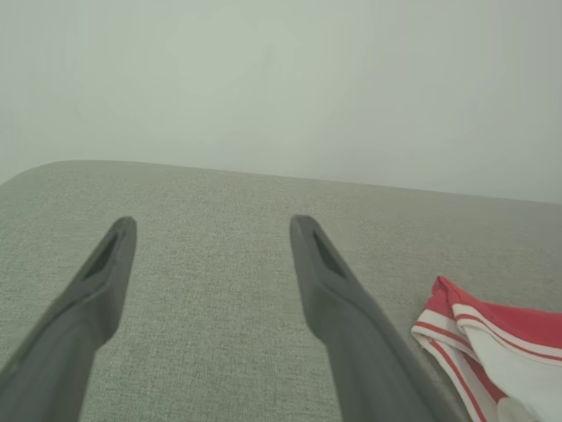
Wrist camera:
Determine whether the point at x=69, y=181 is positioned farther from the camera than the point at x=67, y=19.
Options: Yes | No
No
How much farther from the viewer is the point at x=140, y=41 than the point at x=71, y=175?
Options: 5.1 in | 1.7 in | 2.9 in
5.1 in
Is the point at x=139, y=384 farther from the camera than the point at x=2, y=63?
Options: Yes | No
No
